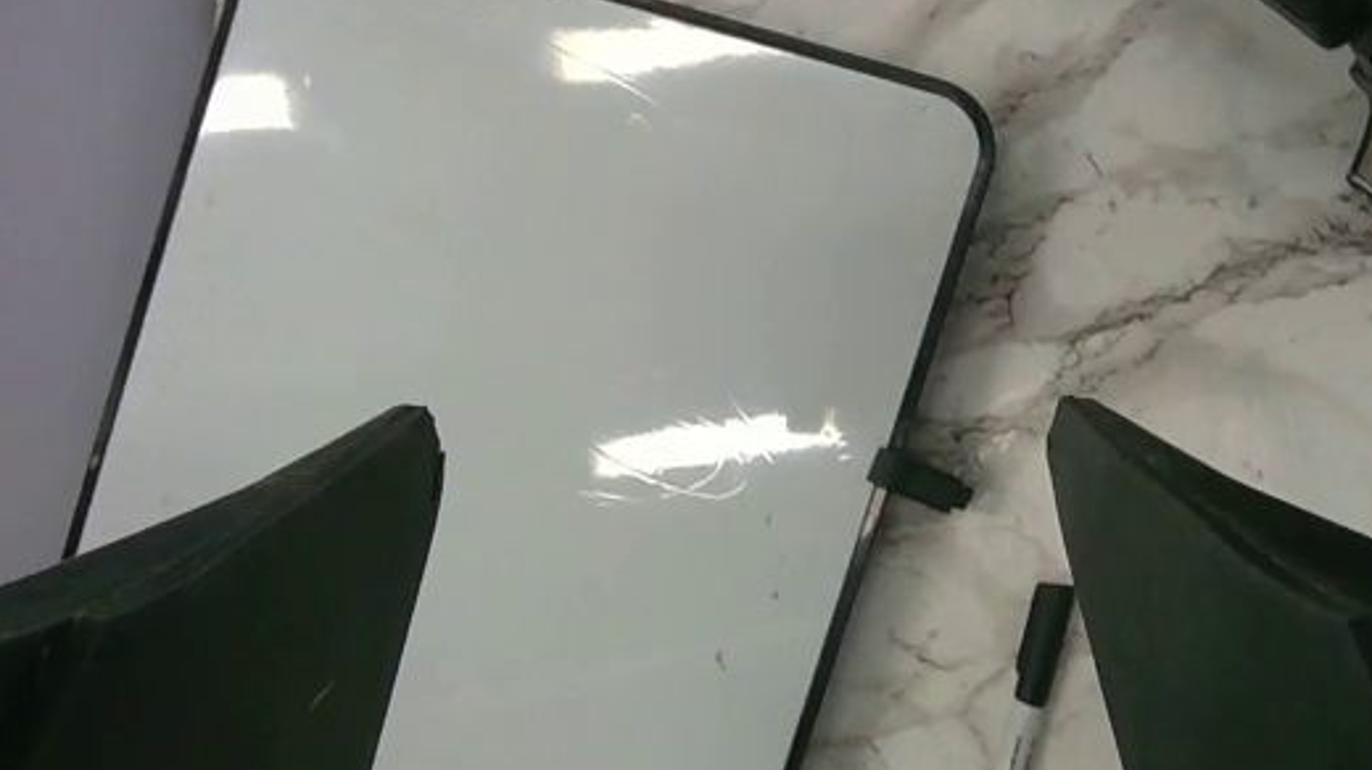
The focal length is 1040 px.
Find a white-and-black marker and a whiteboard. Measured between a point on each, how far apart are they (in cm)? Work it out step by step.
White-and-black marker: at (1051, 607), depth ≈ 34.3 cm
Whiteboard: at (647, 241), depth ≈ 37.6 cm
Offset in the image plane ≈ 18.5 cm
Depth offset = 37.6 - 34.3 = 3.3 cm
Straight-line distance = √(offset in the image plane² + depth offset²) = √(18.5² + 3.3²) = 18.8 cm
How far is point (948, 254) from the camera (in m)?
0.361
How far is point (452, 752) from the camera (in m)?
0.384
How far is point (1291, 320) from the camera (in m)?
0.323
